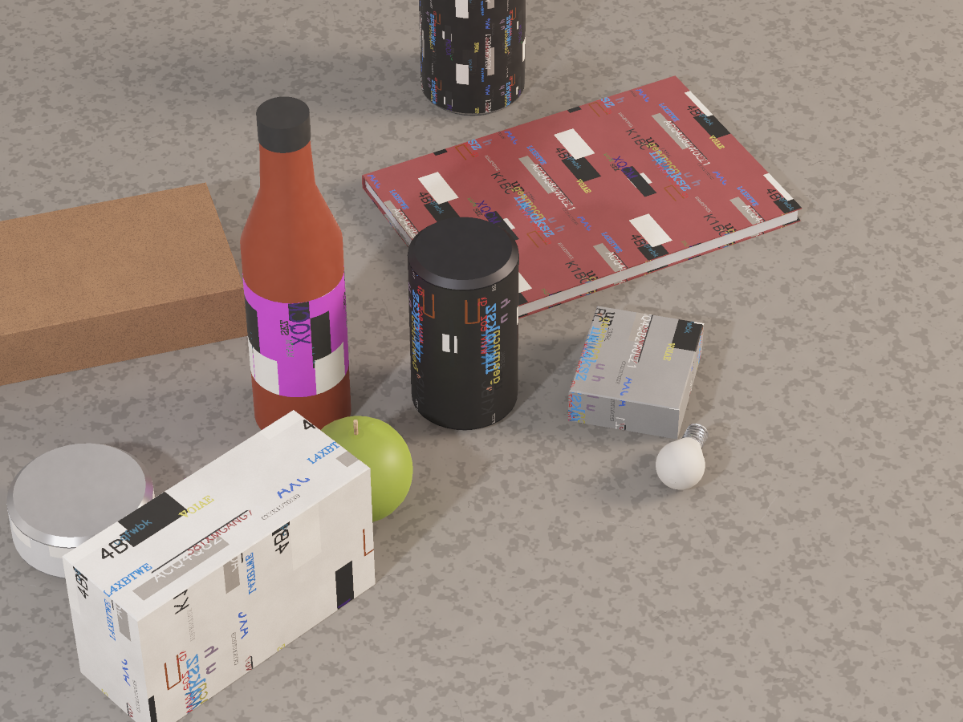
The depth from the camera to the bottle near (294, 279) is 1.51 m.
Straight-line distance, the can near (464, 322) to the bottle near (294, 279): 0.11 m.
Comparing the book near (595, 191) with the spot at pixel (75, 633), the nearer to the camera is the spot at pixel (75, 633).
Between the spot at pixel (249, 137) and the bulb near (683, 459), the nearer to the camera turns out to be the bulb near (683, 459).
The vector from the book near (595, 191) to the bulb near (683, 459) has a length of 0.28 m.
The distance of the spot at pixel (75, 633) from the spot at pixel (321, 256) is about 0.26 m.
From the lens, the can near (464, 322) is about 1.55 m away.
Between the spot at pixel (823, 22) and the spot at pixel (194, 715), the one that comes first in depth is the spot at pixel (194, 715).
